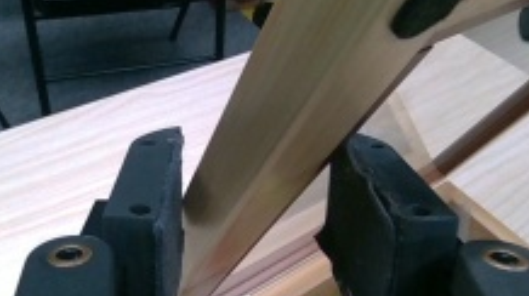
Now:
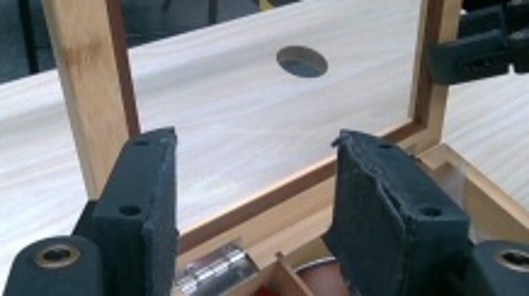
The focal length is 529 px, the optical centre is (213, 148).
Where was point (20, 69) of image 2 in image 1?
[32, 103]
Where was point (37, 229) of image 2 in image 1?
hidden
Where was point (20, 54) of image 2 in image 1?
[31, 89]
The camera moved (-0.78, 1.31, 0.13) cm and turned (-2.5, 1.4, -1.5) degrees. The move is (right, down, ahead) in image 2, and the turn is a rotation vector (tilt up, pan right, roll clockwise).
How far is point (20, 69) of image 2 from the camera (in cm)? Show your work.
Match in image 1: (32, 103)
Lens distortion: small
Corrected for the turn = (32, 103) rotated by (2.5, -1.4, 1.5) degrees = (18, 74)
Disparity in y = 74 − 69 = 5 px, too small to triangulate
Estimated depth ≈ 139.9 cm
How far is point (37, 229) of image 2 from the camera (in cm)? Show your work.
Match in image 1: hidden, so can't triangulate
Estimated depth ≈ 34.2 cm
